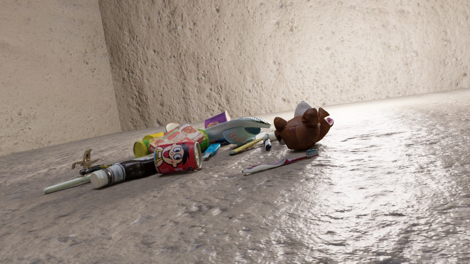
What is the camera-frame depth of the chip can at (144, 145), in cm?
98.2
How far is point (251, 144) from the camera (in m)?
0.948
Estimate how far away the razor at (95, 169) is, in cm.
84.9
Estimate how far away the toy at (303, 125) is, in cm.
86.7
